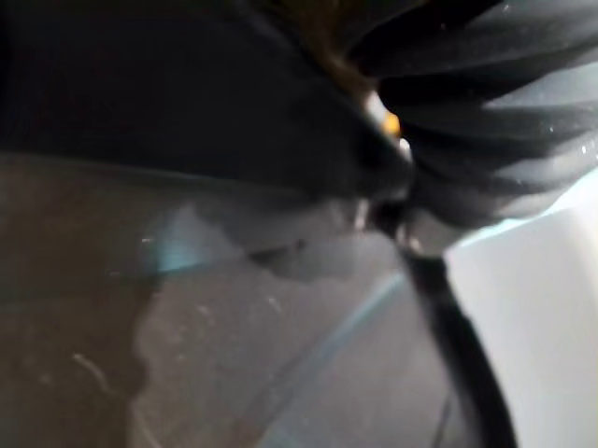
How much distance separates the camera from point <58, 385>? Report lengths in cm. 5.7
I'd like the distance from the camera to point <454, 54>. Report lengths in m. 0.047
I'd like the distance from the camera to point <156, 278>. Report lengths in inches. 3.0
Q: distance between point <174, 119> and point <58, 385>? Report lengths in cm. 6.1
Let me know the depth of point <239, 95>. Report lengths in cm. 6.7
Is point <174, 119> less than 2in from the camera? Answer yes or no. No.
